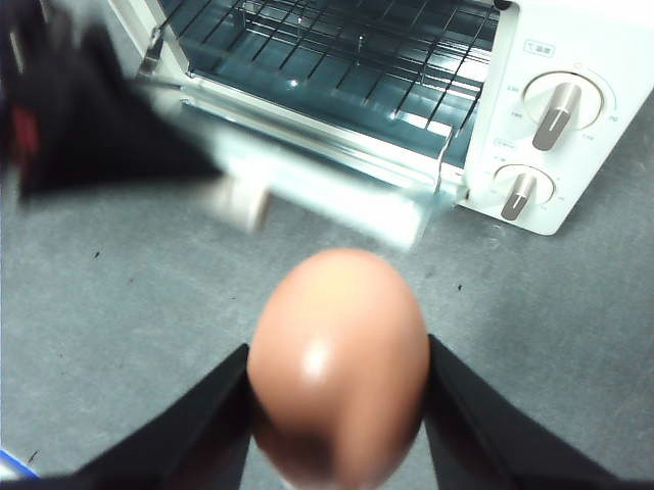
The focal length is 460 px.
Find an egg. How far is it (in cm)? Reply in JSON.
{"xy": [339, 356], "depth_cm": 8.7}
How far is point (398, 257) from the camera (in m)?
0.368
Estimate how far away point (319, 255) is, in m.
0.109
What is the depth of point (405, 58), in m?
0.426
